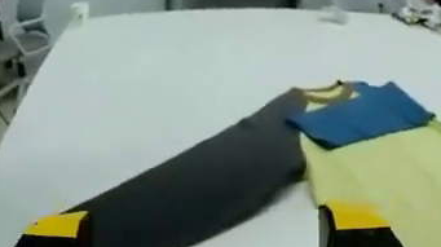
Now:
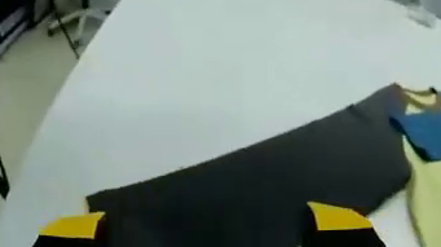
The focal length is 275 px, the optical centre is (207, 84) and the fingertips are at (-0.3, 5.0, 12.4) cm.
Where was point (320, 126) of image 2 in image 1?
[209, 143]
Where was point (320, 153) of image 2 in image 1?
[209, 166]
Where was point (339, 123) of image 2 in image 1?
[229, 137]
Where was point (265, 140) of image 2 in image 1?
[160, 163]
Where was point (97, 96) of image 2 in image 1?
[34, 147]
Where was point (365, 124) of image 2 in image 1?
[256, 133]
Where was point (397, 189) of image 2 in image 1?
[292, 182]
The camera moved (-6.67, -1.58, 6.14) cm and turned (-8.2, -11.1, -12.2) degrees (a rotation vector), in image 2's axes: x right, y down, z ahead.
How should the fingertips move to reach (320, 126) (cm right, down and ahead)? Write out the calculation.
Match in image 1: (209, 143)
Lens distortion: too large to triangulate
Estimated depth ≈ 29.6 cm
Right of the camera ≈ 13.0 cm
Down from the camera ≈ 4.8 cm
From the fingertips = (right, down, depth) − fingertips = (13.0, 4.8, 29.6) − (-0.3, 5.0, 12.4) = (13.3, -0.2, 17.2) cm
Between the fingers? no
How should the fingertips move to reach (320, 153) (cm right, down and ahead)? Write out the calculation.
Match in image 1: (209, 166)
Lens distortion: too large to triangulate
Estimated depth ≈ 26.2 cm
Right of the camera ≈ 11.6 cm
Down from the camera ≈ 7.1 cm
From the fingertips = (right, down, depth) − fingertips = (11.6, 7.1, 26.2) − (-0.3, 5.0, 12.4) = (11.9, 2.1, 13.8) cm
Between the fingers? no
